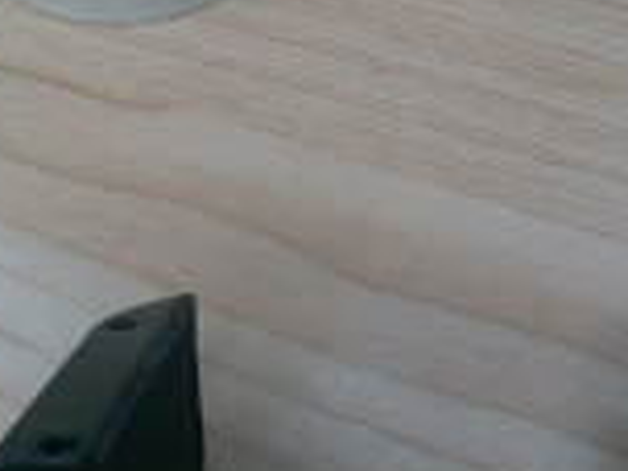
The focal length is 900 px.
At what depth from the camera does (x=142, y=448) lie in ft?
0.243

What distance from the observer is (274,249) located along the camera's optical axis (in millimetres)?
126

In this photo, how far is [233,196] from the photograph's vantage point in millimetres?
131

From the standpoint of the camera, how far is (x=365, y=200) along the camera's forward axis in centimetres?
13.0

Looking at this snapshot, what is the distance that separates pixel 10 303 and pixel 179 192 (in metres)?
0.028

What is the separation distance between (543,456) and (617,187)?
0.145ft

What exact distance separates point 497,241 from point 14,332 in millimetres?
66

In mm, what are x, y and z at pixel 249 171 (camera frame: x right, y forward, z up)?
(-9, 134, 9)

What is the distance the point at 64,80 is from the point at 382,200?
0.055 meters

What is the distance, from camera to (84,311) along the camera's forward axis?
121 mm

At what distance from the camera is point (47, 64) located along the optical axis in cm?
14.8

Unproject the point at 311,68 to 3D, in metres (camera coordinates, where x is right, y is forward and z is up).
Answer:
(0.000, 0.146, 0.026)

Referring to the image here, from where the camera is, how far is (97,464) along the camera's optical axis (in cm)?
6.4

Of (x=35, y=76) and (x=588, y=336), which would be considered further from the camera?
(x=35, y=76)

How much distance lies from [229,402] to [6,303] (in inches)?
1.36

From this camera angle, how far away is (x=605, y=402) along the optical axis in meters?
0.110

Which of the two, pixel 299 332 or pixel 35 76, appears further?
pixel 35 76

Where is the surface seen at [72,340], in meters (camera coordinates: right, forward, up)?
(-0.032, 0.118, -0.014)

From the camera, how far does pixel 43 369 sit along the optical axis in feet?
0.381
